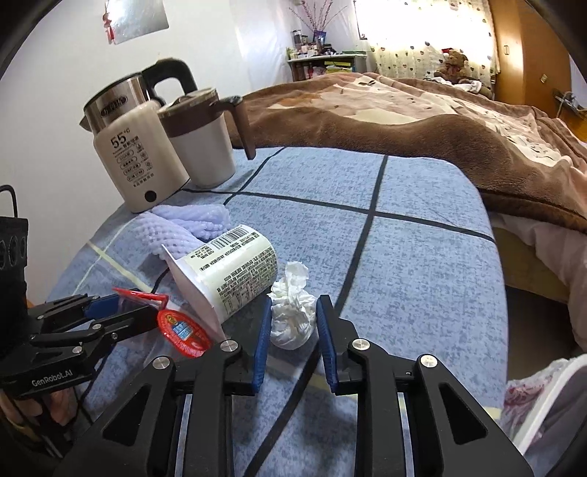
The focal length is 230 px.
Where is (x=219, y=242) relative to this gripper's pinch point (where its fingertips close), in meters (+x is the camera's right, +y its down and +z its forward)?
(-0.047, -0.039, 0.011)

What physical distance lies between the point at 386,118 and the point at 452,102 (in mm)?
689

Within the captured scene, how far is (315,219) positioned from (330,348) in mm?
146

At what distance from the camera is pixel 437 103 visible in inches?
27.57

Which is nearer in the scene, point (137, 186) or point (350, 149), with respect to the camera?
point (137, 186)

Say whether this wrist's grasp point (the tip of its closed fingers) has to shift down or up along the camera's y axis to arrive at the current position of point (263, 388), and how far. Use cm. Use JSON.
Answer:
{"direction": "down", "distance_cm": 4.9}

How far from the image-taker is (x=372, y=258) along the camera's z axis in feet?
0.551

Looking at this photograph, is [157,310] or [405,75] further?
[405,75]

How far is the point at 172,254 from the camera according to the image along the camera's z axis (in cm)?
16.9

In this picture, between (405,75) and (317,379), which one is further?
(405,75)

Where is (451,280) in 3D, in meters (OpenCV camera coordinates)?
(0.121, 0.026, 0.139)

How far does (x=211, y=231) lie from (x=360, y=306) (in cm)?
14.1

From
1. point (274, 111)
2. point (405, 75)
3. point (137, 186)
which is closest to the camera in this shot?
point (137, 186)

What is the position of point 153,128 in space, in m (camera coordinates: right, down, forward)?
(-0.205, -0.175, 0.253)

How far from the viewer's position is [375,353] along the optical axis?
0.235 feet

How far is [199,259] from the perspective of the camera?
0.125m

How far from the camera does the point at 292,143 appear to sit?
0.451 metres

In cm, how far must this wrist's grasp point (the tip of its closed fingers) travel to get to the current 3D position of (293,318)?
1.7

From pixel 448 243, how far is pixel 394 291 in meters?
0.075

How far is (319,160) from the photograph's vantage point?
0.283 metres

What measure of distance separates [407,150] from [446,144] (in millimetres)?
89

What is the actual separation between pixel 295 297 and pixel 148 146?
31.1 centimetres

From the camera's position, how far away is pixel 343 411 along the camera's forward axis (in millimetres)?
99

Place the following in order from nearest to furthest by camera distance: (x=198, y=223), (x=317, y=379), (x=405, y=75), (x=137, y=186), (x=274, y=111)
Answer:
(x=317, y=379) → (x=198, y=223) → (x=137, y=186) → (x=274, y=111) → (x=405, y=75)

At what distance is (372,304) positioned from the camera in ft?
0.466

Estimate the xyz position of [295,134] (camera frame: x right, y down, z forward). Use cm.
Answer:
(0.8, -24.8, 45.7)

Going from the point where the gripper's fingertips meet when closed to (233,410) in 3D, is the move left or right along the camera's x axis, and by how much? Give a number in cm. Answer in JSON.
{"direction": "left", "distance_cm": 3.7}
